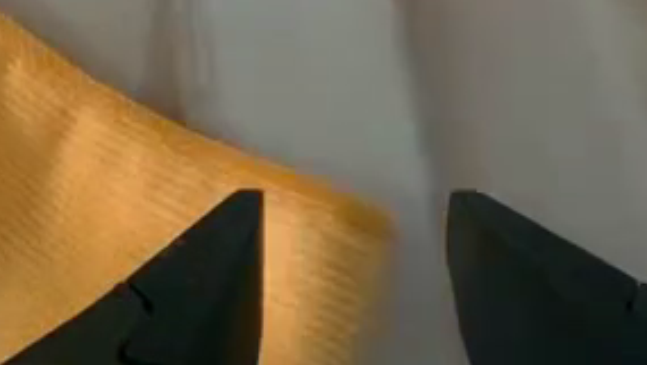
Q1. Need depth of the surface at (373, 196) from the camera. Report lengths in inches. Answer in JSON.
A1. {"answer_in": 5.4}

Q2. What's the depth to the surface at (536, 57), in inches? Answer in JSON.
A2. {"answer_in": 5.6}

Q3. What's the camera depth reading for the surface at (330, 189), in inches? Answer in JSON.
A3. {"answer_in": 5.4}

Q4. Could you estimate how far the surface at (207, 82) is from the camera, in inches? Answer in JSON.
A4. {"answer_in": 5.7}

Q5. Could you estimate how far the surface at (139, 139) is from the camera, in inches? Answer in JSON.
A5. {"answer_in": 5.5}

Q6. Could you estimate how far the surface at (17, 137) is from the camera, in inches? Answer in JSON.
A6. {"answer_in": 5.6}

